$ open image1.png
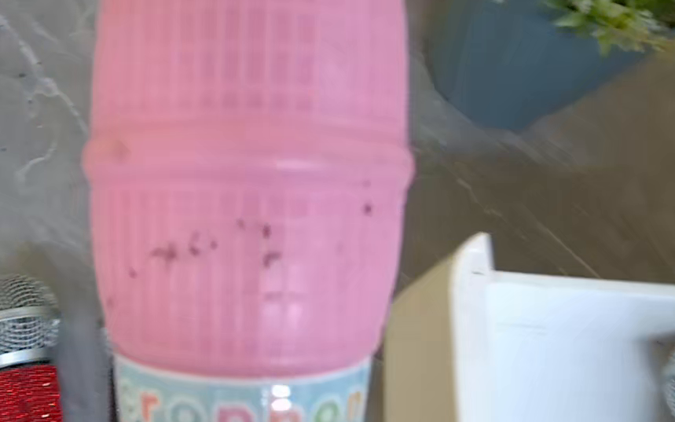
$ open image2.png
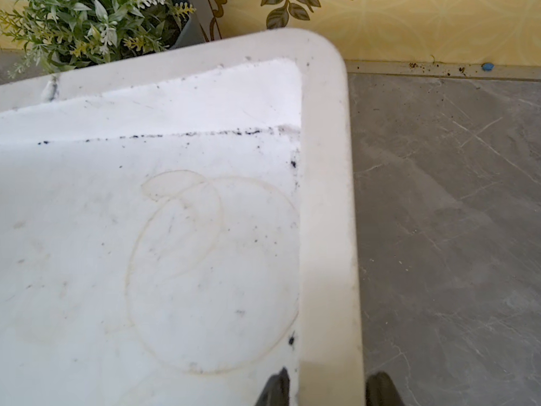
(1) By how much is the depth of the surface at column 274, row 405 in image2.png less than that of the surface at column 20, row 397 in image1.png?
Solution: 15.4 cm
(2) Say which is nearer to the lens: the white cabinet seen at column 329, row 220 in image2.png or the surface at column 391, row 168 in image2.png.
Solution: the white cabinet seen at column 329, row 220 in image2.png
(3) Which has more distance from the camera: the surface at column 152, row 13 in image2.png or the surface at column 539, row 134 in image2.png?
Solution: the surface at column 539, row 134 in image2.png
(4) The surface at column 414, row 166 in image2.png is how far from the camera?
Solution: 39.7 cm
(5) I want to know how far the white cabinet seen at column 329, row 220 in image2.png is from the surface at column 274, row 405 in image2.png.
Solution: 4.8 cm
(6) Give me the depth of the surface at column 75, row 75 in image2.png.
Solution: 17.6 cm
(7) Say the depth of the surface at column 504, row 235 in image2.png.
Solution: 34.9 cm
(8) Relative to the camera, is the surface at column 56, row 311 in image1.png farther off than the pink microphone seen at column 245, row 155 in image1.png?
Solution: yes
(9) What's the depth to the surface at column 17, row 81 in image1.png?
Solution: 33.9 cm
